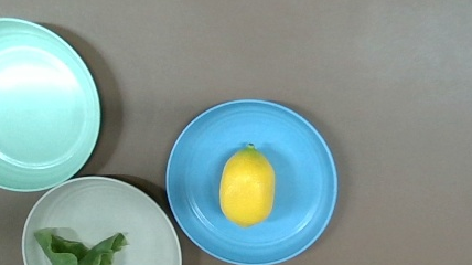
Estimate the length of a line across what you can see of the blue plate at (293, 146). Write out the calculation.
True size ≈ 19.9 cm
Opposite edges: (167, 182), (336, 182)
Size in pixels = 336 − 167 = 169 px
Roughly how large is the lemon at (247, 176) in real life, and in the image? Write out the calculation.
True size ≈ 9.2 cm
Opposite edges: (247, 145), (247, 226)
Size in pixels = 226 − 145 = 81 px
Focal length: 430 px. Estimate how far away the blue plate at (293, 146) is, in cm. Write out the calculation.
Depth = focal length × true size / size in pixels = 430 × 19.9 / 169 = 50.6 cm
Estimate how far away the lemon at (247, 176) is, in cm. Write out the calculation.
Depth = focal length × true size / size in pixels = 430 × 9.2 / 81 = 48.8 cm
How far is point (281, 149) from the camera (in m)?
0.507
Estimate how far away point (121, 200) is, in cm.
52.0
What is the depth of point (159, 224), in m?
0.522
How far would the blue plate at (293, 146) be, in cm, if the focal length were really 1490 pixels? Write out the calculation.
Depth = focal length × true size / size in pixels = 1490 × 19.9 / 169 = 175.4 cm
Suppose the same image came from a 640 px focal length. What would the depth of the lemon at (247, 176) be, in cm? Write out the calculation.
Depth = focal length × true size / size in pixels = 640 × 9.2 / 81 = 72.7 cm
